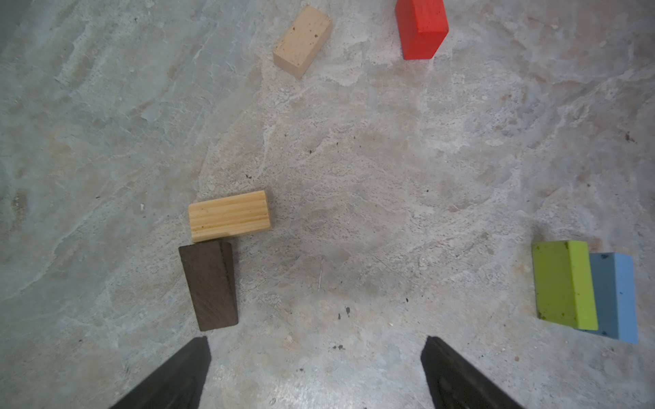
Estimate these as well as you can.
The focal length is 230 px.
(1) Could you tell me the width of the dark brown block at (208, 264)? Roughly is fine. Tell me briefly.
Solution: About 0.03 m.
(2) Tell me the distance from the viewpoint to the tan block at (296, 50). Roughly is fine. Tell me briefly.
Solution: The tan block at (296, 50) sits about 0.21 m away.
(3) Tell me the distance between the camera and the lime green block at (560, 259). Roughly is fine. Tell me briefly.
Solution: Roughly 0.18 m.
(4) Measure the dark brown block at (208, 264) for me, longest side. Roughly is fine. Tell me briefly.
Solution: Best guess, 0.06 m.
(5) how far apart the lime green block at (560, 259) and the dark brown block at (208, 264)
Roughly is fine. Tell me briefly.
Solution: Around 0.27 m.
